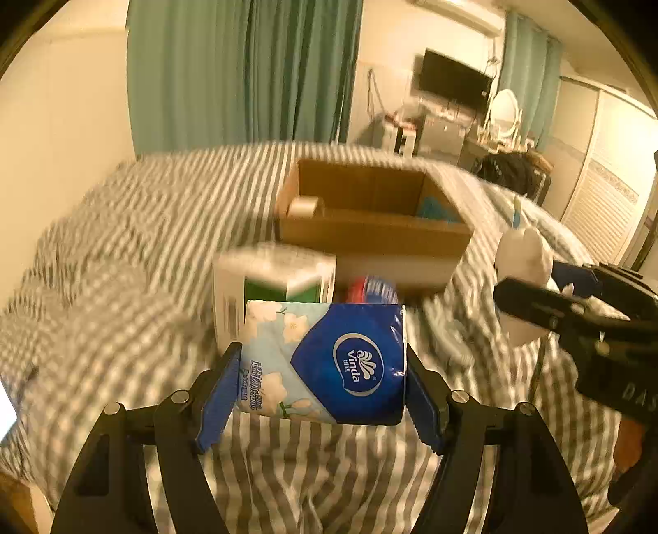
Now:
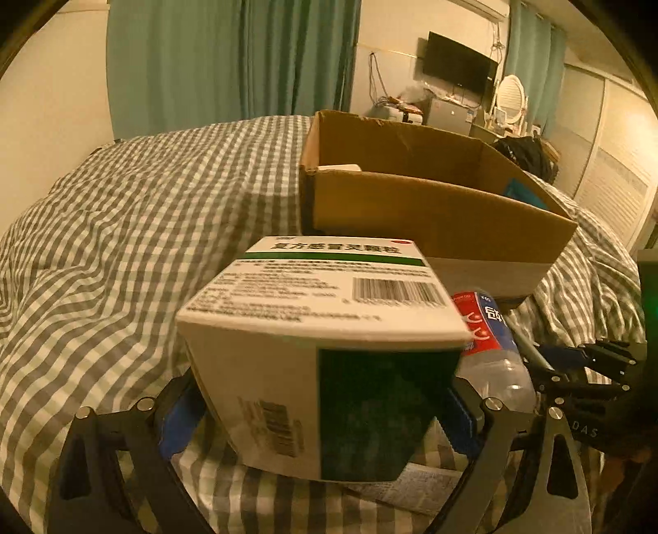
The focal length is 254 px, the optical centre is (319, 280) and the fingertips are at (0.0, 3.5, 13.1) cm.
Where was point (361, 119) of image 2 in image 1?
[331, 164]
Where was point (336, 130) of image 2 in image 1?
[310, 174]
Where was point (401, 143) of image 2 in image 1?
[359, 181]
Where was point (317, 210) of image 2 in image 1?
[283, 236]
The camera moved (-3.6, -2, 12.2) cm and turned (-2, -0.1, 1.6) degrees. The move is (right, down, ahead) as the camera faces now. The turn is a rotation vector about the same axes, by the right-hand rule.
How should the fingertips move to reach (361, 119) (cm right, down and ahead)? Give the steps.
Same point in image 1: (331, 164)
Lens distortion: too large to triangulate
Depth by eye ≈ 23.5 cm
Right of the camera ≈ 4.6 cm
Down from the camera ≈ -17.8 cm
From the fingertips = (right, down, depth) − fingertips = (4.6, -17.8, 23.5) − (0.0, 3.5, 13.1) = (4.6, -21.3, 10.4) cm
Between the fingers? no
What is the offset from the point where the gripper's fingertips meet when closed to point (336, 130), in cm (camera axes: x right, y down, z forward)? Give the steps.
Same point in image 1: (310, 174)
Lens distortion: too large to triangulate
Depth by eye ≈ 24.4 cm
Right of the camera ≈ 1.9 cm
Down from the camera ≈ -16.6 cm
From the fingertips = (right, down, depth) − fingertips = (1.9, -16.6, 24.4) − (0.0, 3.5, 13.1) = (1.9, -20.1, 11.3) cm
Between the fingers? no
